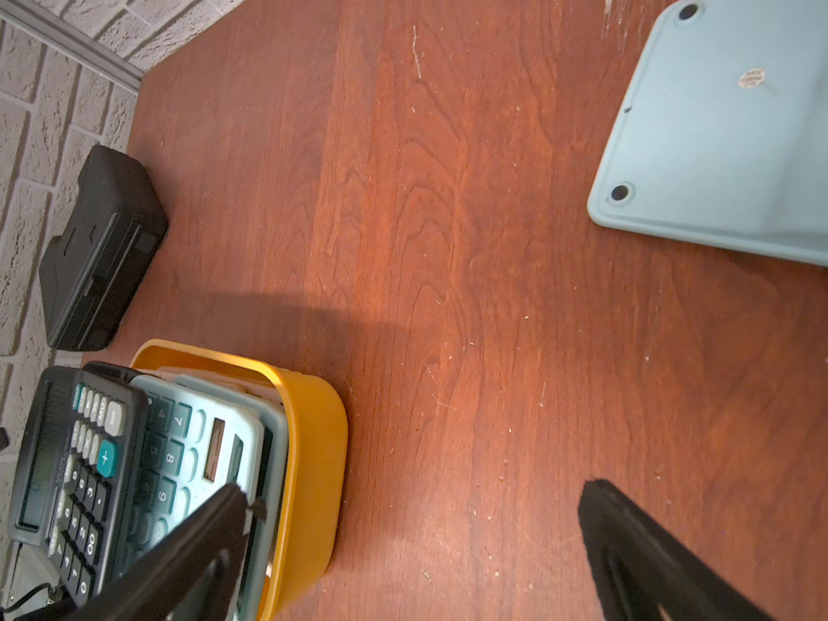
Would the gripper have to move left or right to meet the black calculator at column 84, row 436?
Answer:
left
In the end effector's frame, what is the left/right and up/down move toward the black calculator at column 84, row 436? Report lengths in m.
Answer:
left 0.220 m, then down 0.087 m
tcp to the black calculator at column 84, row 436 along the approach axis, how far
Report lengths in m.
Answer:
0.104 m
